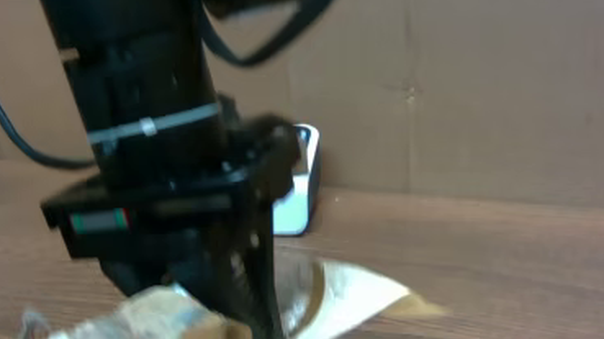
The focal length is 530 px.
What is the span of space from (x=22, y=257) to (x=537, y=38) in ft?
1.91

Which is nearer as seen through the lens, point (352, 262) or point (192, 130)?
point (192, 130)

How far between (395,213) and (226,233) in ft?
1.32

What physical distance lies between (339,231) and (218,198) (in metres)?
0.37

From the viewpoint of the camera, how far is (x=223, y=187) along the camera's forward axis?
20.3 centimetres

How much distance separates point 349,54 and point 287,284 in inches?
16.16

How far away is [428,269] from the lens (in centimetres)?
48.3

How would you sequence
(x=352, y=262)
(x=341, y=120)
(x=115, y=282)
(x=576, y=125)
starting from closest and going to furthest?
1. (x=115, y=282)
2. (x=352, y=262)
3. (x=576, y=125)
4. (x=341, y=120)

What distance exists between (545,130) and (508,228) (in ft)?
0.36

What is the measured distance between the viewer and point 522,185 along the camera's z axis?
1.948 feet

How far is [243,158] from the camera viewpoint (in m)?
0.22

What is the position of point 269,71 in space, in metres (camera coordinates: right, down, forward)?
(-0.042, -0.122, 0.677)

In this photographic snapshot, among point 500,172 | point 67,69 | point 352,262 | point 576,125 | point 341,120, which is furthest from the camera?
point 341,120

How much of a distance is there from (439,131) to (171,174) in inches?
17.74

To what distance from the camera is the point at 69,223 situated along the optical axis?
8.66 inches

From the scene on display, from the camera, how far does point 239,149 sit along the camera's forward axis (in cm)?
22.8

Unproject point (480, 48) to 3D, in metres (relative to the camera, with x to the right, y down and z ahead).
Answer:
(0.180, -0.122, 0.565)

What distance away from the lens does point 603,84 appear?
53.1 centimetres

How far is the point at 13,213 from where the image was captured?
26.93 inches

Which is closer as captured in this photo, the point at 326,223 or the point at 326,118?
the point at 326,223

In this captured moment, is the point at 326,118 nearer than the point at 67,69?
No

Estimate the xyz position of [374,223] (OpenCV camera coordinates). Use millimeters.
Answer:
(76, 59, 577)

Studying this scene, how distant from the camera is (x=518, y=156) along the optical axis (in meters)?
0.58
